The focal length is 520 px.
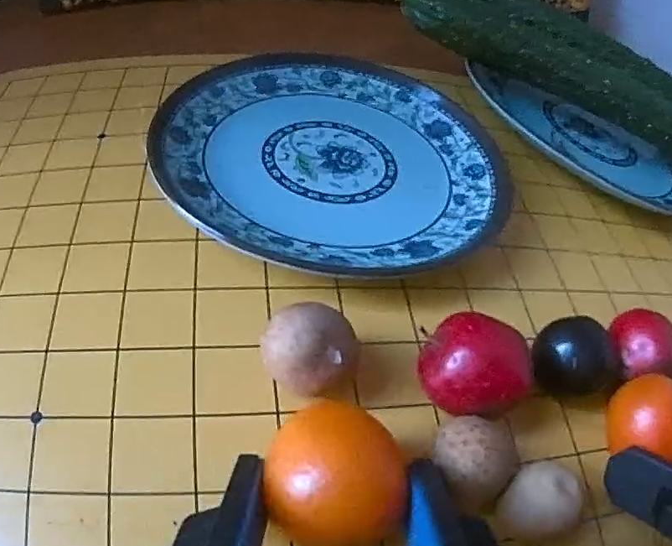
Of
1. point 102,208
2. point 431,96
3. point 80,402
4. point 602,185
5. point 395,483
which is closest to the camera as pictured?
point 395,483

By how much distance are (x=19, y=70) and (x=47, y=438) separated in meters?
0.23

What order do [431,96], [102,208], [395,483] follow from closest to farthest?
1. [395,483]
2. [102,208]
3. [431,96]

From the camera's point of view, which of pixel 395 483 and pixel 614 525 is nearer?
pixel 395 483

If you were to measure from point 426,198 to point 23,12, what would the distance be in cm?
34.9

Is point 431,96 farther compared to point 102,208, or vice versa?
point 431,96

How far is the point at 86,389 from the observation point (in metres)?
0.13

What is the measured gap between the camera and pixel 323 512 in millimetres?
98

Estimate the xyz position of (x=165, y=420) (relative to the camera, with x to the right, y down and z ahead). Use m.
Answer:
(-0.047, 0.040, 0.132)

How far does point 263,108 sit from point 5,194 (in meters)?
0.12

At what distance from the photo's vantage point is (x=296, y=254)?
16.7 centimetres

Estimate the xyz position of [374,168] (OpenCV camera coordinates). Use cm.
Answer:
(1.6, -4.4, 21.3)

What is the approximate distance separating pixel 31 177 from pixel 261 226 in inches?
4.14

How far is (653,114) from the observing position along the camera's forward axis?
0.24m

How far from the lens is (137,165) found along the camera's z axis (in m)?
0.20

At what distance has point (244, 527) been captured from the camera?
0.284 ft

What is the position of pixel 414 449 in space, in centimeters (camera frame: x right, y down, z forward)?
(2.3, 5.0, 13.9)

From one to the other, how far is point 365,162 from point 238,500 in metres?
0.15

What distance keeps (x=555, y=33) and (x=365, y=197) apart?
0.20 meters

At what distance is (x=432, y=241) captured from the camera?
18.5cm

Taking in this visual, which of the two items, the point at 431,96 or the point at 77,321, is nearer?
the point at 77,321

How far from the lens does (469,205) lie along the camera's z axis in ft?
0.67

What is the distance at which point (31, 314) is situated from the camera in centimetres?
14.6
